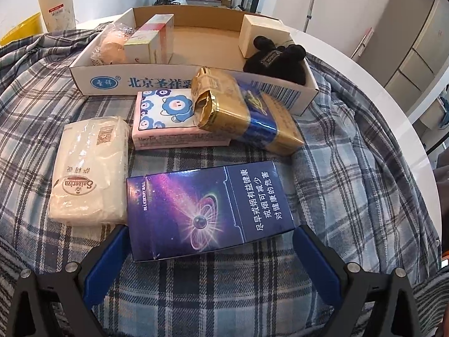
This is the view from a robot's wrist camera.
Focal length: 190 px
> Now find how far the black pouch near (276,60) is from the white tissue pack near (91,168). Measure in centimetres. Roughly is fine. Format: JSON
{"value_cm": 18}
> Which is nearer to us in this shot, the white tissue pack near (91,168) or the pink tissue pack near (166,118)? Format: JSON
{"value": "white tissue pack"}
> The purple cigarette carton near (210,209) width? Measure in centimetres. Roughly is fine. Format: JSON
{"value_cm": 5}
